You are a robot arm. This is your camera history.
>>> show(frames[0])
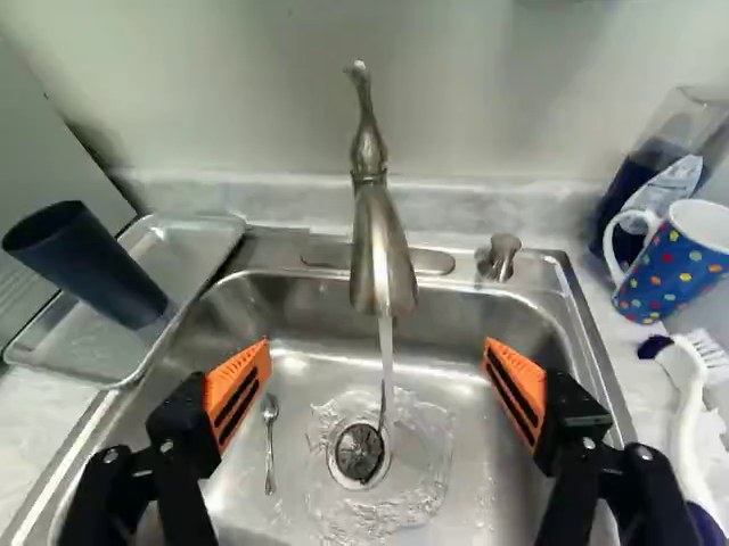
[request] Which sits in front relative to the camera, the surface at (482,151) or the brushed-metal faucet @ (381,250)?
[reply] the brushed-metal faucet @ (381,250)
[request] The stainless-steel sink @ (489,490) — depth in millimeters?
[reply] 424 mm
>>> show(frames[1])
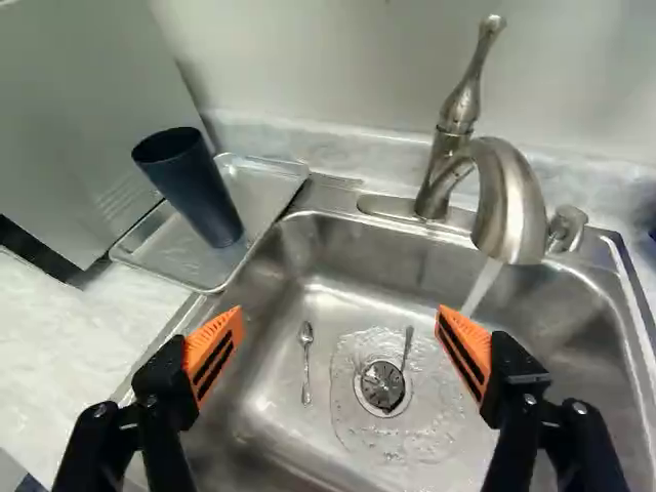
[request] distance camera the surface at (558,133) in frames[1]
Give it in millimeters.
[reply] 374 mm
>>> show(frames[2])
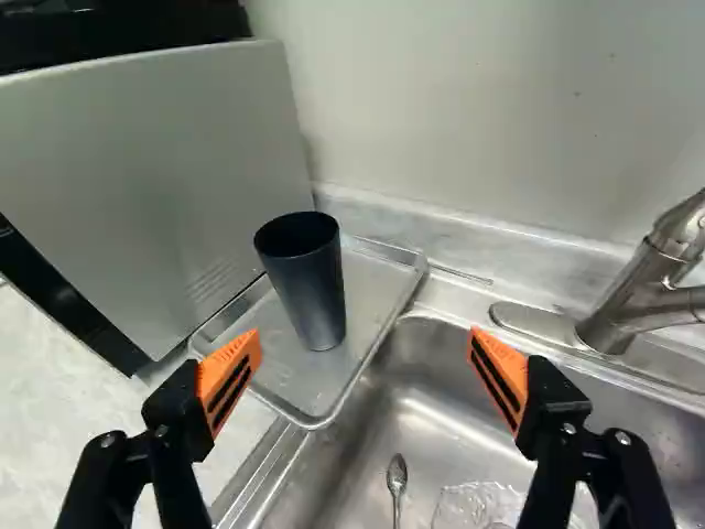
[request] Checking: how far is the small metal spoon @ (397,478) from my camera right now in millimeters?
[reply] 421 mm
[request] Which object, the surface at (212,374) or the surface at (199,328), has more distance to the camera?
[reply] the surface at (199,328)
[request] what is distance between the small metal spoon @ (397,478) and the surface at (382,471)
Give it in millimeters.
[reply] 25 mm
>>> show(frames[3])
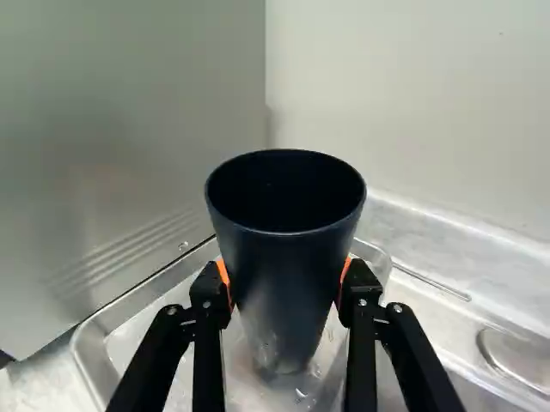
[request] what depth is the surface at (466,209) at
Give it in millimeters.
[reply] 272 mm
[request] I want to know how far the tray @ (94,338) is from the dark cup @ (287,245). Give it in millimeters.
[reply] 251 mm
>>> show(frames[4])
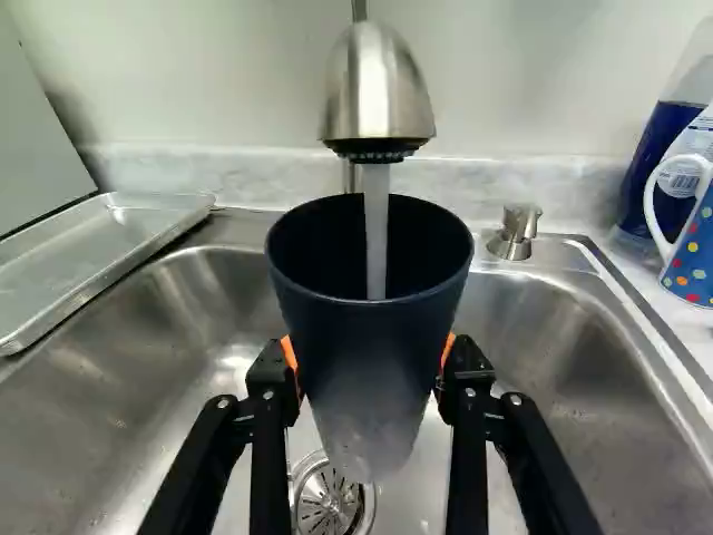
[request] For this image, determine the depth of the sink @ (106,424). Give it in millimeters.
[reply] 301 mm
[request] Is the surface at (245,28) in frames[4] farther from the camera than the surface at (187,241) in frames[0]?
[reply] nope
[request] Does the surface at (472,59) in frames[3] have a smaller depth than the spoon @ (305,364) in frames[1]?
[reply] yep
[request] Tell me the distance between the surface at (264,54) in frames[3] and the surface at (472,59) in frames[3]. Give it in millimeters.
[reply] 233 mm
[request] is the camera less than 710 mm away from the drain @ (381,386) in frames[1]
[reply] yep
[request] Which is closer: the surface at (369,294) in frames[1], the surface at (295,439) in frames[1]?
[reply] the surface at (295,439) in frames[1]
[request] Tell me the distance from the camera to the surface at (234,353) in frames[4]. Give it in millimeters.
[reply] 443 mm
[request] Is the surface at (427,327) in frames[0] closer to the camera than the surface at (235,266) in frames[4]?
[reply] nope
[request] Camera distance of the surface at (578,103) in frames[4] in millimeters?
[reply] 330 mm
